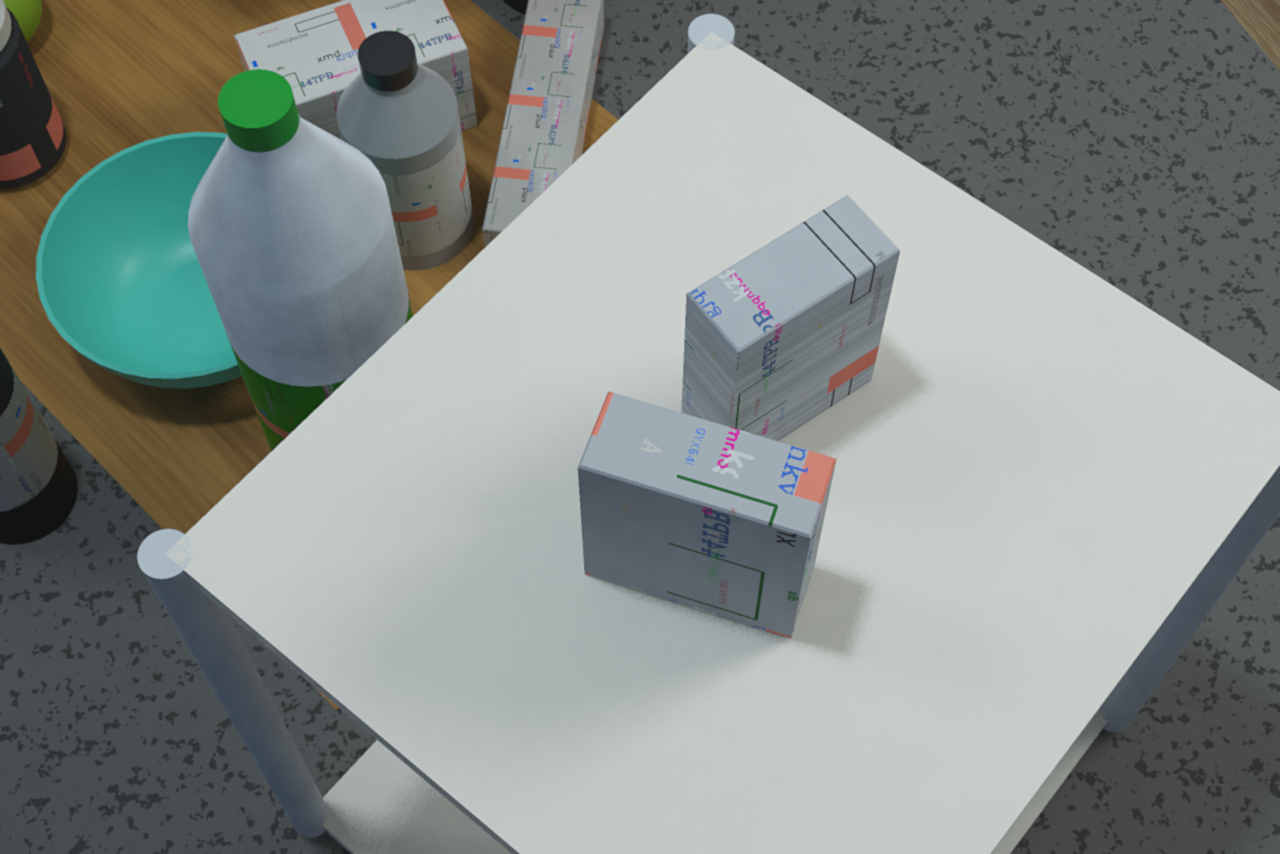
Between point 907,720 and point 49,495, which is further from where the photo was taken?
point 49,495

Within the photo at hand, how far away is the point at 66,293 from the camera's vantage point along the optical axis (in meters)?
1.007

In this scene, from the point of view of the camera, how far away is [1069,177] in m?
1.092

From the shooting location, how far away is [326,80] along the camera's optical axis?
3.394 feet

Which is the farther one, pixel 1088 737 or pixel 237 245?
pixel 1088 737

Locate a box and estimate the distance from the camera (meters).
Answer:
(789, 325), 0.572 meters

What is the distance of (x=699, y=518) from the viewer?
21.72 inches

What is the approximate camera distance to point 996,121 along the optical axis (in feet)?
3.650

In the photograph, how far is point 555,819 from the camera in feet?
1.900

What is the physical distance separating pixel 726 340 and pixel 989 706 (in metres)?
0.151

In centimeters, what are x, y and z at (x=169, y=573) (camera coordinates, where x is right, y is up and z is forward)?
(-16.1, -5.0, 62.0)

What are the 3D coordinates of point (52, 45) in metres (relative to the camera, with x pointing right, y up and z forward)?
(-0.370, 0.240, 1.140)

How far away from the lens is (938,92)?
112.3cm

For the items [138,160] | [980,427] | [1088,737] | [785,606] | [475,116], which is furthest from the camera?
[475,116]

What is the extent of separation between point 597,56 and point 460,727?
24.70 inches

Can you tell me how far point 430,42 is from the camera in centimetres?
104.8

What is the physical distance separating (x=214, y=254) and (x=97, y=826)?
0.313m

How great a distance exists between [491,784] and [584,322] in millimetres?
177
